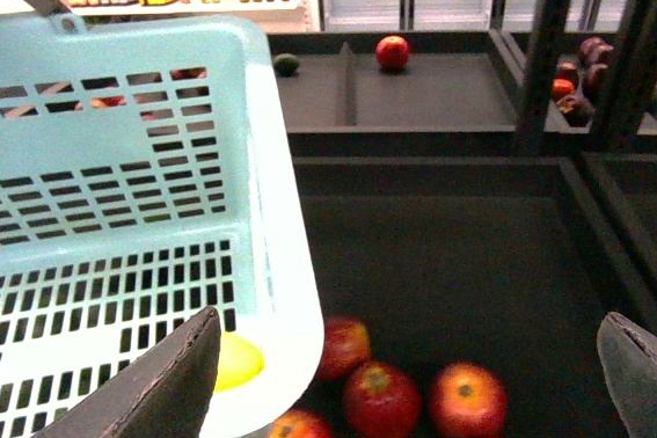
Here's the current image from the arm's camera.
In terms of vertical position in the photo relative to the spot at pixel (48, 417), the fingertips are further up.
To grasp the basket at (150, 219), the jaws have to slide left.
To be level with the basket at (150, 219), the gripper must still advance 11.7 inches.
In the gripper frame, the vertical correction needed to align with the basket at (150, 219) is 5.6 inches down.
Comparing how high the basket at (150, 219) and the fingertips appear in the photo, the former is higher.
